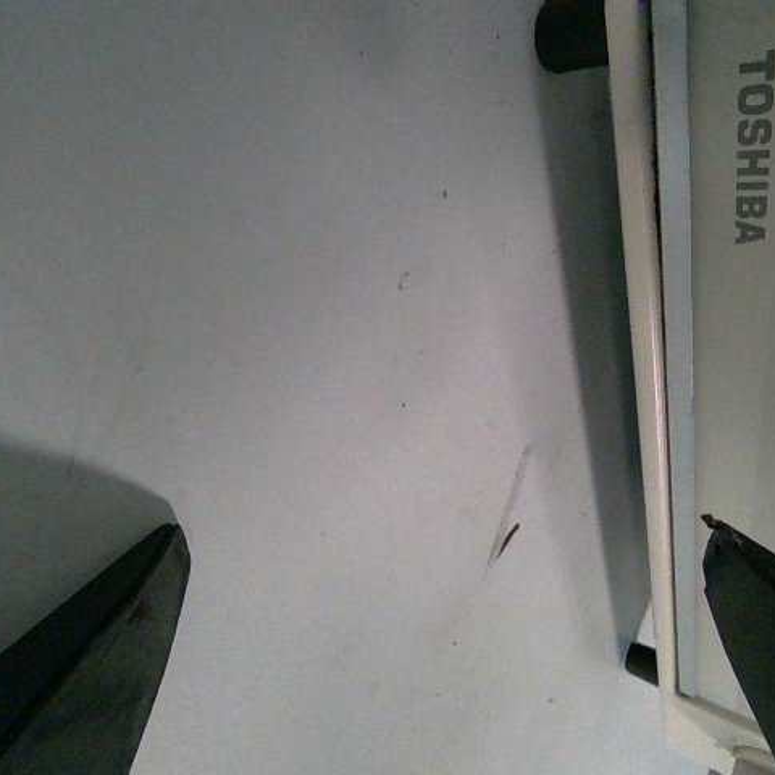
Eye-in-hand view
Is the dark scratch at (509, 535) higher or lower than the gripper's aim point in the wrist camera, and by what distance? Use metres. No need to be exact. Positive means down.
0.06
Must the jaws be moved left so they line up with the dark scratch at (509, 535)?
No
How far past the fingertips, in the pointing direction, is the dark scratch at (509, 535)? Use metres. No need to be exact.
0.07
